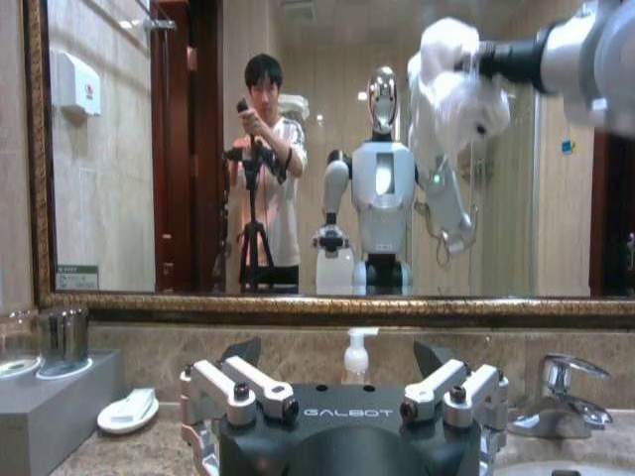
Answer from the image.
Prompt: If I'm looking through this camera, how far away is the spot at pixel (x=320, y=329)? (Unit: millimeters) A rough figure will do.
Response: 344 mm

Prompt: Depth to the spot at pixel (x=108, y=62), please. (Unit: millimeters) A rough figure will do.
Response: 535 mm

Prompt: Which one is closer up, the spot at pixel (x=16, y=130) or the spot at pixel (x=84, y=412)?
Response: the spot at pixel (x=84, y=412)

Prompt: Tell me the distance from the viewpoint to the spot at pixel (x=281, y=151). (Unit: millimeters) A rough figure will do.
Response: 700 mm

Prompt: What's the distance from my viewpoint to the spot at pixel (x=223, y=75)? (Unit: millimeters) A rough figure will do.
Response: 1976 mm

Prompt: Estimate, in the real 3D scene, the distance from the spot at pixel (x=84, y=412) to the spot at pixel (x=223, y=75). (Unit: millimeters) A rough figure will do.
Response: 1937 mm

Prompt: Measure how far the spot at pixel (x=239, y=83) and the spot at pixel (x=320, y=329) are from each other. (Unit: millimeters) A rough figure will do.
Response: 1912 mm

